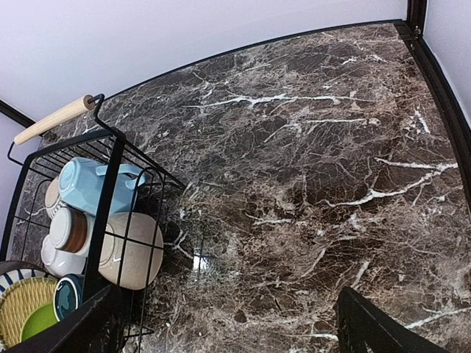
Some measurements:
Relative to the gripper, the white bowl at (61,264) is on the left.
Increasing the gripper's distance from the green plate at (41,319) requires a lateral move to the right.
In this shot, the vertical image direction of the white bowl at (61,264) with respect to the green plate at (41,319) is up.
